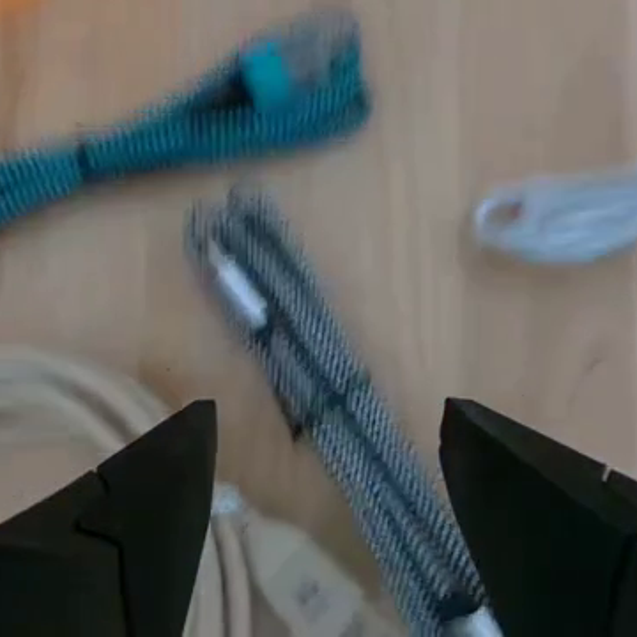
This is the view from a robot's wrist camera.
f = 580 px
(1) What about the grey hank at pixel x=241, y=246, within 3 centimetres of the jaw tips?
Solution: no
